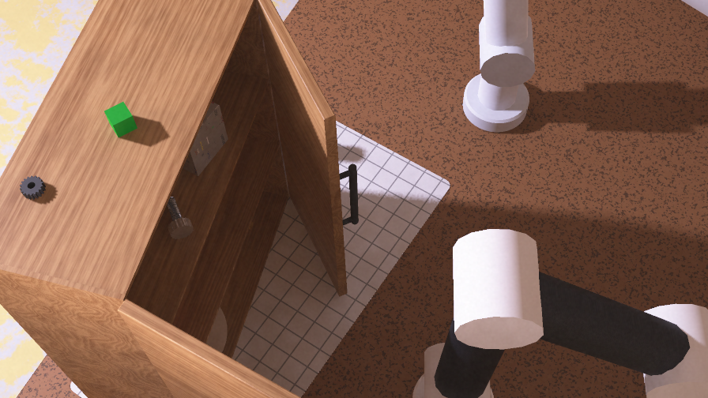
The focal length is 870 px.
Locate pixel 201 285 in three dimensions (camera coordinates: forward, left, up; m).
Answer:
(1.208, 0.212, -0.121)

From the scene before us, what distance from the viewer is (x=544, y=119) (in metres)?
1.540

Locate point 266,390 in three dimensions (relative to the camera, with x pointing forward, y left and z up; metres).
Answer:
(0.803, 0.081, -0.178)

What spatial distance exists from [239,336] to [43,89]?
157.0 cm

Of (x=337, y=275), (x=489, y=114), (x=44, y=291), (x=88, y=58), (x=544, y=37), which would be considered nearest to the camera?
(x=44, y=291)

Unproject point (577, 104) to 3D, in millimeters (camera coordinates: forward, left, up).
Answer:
(1555, -401, 170)

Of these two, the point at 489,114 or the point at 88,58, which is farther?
the point at 489,114

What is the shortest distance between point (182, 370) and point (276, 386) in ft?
0.528

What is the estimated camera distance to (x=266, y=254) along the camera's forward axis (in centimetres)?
140.8

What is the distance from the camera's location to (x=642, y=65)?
1.597 m

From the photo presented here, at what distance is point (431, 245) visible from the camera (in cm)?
141.8

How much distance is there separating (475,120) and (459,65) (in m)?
0.141

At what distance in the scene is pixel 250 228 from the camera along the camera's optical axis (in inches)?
56.26

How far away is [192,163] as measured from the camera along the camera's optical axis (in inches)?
42.72

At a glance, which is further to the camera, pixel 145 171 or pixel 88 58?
pixel 88 58

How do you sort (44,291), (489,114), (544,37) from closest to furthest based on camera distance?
(44,291), (489,114), (544,37)

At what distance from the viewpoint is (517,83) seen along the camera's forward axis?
1.419 m

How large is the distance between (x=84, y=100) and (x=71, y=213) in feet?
0.482

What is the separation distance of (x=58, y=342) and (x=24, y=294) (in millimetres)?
146

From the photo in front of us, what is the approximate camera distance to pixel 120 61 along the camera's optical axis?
1005 millimetres

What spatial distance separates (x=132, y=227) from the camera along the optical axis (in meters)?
0.893

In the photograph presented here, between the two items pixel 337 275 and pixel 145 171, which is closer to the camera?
pixel 145 171

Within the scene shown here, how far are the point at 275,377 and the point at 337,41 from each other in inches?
26.13
